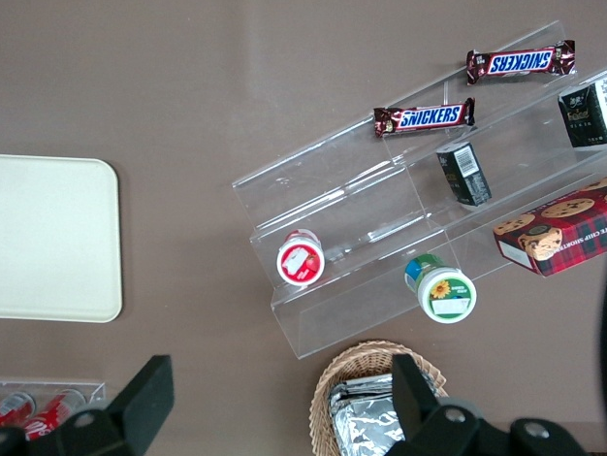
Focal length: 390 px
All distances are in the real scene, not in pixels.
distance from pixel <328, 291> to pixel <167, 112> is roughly 356 mm
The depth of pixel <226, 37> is 540 mm.
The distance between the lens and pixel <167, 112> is 560 mm.
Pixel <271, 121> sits 557 mm from the camera.
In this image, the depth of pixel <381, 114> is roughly 509 mm.
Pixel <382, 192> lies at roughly 571 mm from the camera.
